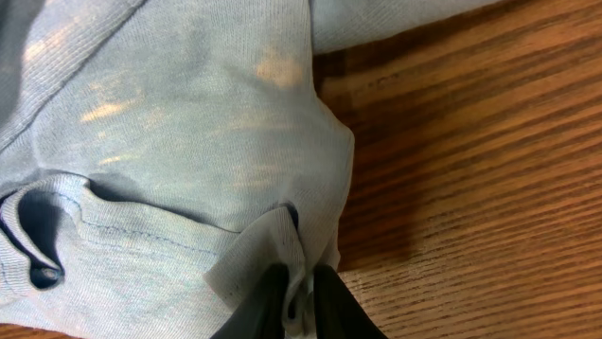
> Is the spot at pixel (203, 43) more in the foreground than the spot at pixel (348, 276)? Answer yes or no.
yes
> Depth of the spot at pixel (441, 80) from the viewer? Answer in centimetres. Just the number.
8.4
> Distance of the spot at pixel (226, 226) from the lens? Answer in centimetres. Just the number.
9.9
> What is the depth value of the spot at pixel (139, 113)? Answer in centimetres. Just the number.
9.0
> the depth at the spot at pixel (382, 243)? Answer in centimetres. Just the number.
9.9
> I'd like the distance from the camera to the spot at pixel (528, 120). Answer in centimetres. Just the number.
8.5
